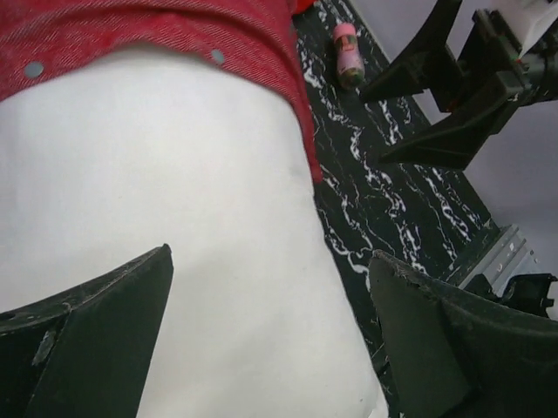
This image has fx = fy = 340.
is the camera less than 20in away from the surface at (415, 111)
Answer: No.
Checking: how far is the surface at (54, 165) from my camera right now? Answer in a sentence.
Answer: From the viewpoint of this photo, the surface at (54, 165) is 7.9in away.
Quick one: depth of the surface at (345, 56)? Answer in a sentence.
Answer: The distance between the lens and the surface at (345, 56) is 23.9in.
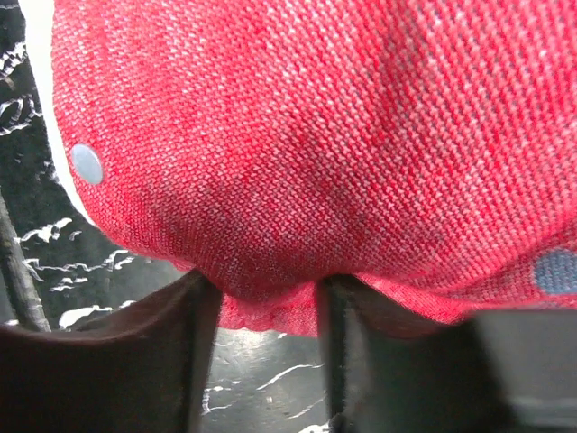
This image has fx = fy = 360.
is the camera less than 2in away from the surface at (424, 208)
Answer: No.
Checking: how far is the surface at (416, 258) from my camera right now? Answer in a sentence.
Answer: From the viewpoint of this photo, the surface at (416, 258) is 3.4in away.
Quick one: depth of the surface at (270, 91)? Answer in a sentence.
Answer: The distance between the lens and the surface at (270, 91) is 2.8in.
